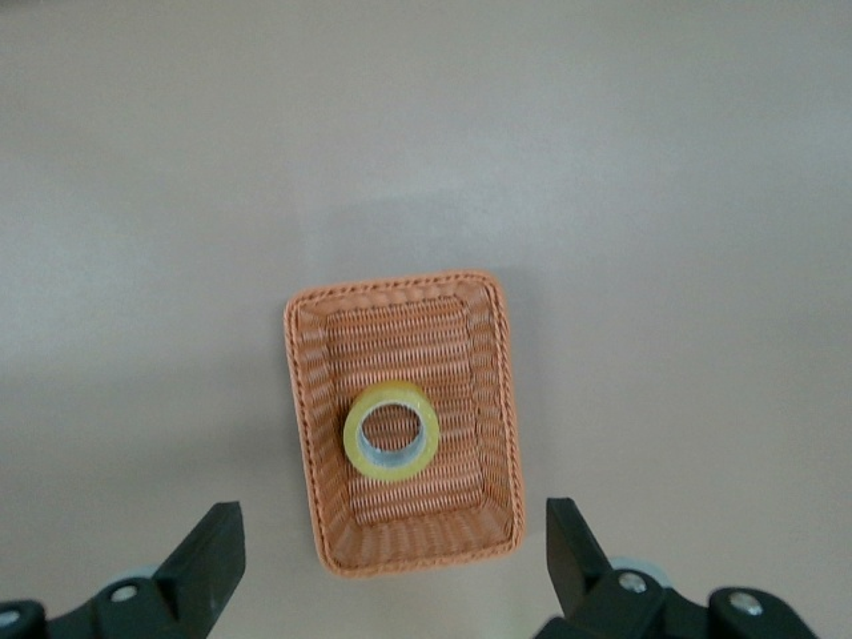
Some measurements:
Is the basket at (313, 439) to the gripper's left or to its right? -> Left
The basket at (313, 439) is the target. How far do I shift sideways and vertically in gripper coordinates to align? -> Left: 4.6in, down: 4.8in
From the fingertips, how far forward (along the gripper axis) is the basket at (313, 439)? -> Around 16.2in
